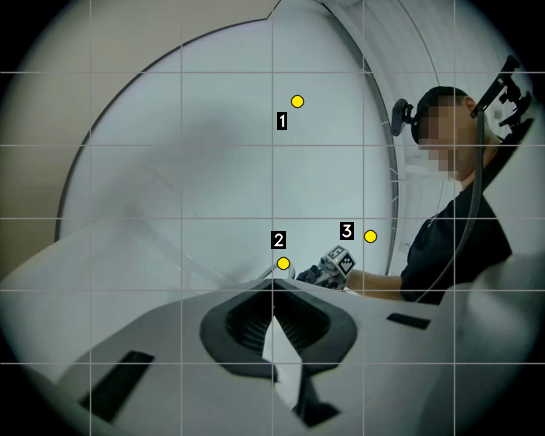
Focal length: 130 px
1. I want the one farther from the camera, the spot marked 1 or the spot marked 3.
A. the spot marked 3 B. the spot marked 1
A
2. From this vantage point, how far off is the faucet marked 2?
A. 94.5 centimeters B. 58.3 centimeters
B
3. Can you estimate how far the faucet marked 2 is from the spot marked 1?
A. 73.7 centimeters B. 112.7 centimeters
A
